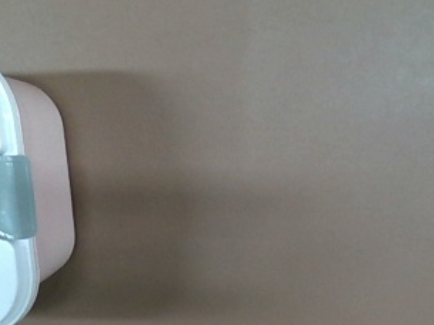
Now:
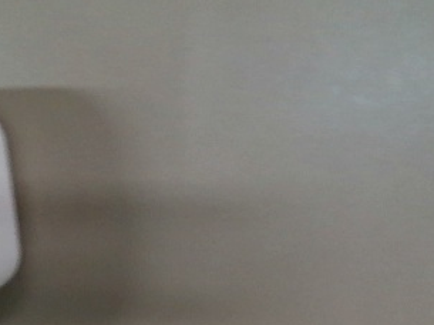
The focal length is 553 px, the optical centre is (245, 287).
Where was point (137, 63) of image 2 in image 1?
[196, 46]
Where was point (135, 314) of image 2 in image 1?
[188, 302]
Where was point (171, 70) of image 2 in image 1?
[231, 53]
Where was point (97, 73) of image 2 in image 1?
[156, 56]
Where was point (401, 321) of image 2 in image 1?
out of view
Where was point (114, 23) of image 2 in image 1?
[174, 5]
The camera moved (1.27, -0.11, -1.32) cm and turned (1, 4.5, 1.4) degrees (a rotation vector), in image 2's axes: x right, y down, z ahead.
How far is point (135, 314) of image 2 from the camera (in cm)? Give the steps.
In image 1: (188, 302)
Lens distortion: small
Corrected for the turn = (188, 302) rotated by (-1, -4.5, -1.4) degrees = (144, 314)
Disparity in x = 144 - 135 = 9 px, too small to triangulate
Depth ~ 60.2 cm
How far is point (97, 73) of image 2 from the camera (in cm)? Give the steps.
In image 1: (156, 56)
Lens distortion: small
Corrected for the turn = (156, 56) rotated by (-1, -4.5, -1.4) degrees = (106, 66)
Disparity in x = 106 - 97 = 9 px, too small to triangulate
Depth ~ 53.5 cm
